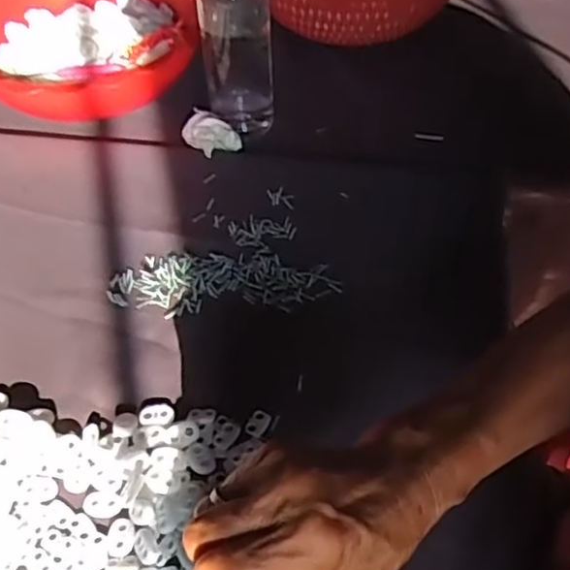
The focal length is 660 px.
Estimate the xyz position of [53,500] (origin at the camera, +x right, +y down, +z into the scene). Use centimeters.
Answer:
(-14.0, 13.2, 39.4)

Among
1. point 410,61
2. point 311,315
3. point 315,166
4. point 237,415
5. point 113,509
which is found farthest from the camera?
point 410,61

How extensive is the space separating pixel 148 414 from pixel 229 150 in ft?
0.90

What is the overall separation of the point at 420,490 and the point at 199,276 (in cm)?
27.4

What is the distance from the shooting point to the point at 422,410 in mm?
316

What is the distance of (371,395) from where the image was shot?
432 millimetres

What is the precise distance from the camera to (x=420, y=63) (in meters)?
0.69

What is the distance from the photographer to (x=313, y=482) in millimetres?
252

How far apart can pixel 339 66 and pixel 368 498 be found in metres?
0.53

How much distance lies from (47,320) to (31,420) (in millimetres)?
91

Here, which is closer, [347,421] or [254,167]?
[347,421]

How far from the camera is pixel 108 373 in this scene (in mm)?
455

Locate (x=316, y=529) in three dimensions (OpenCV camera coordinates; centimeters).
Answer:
(1.2, 9.2, 23.8)

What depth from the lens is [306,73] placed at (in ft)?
2.26

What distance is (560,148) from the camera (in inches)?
24.03

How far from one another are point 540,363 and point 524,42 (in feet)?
1.66

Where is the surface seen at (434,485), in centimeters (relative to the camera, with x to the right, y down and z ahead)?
(6.8, 9.1, 28.8)

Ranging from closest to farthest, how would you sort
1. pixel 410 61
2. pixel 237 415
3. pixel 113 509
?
1. pixel 113 509
2. pixel 237 415
3. pixel 410 61

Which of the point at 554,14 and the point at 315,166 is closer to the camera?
the point at 315,166

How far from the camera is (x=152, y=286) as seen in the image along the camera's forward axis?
50.3 centimetres

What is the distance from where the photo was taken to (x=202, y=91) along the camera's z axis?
647mm

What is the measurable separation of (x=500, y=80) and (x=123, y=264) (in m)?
0.41
